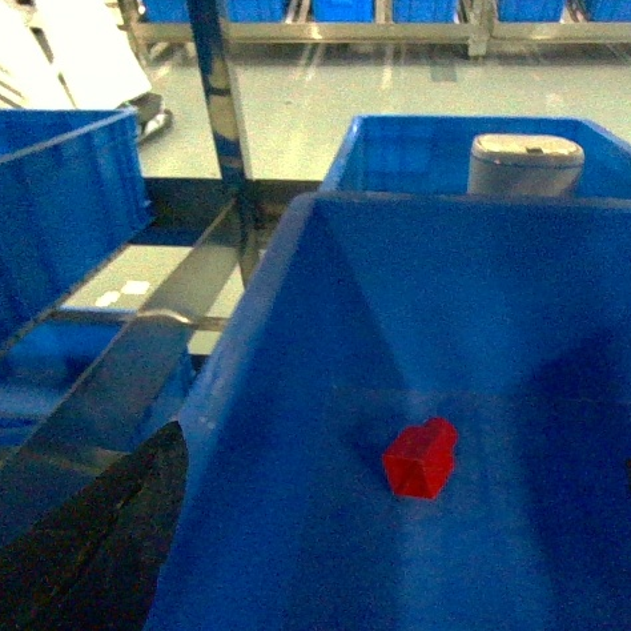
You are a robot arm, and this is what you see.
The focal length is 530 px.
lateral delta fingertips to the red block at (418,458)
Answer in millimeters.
27 to the right

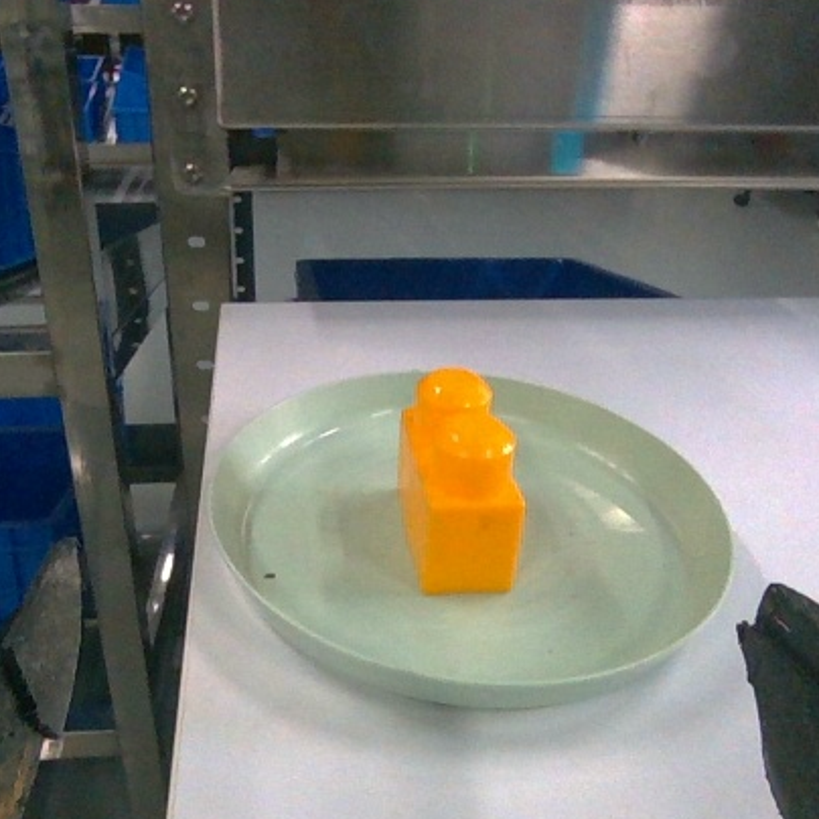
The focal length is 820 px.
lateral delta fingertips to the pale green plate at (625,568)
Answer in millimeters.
96 to the right

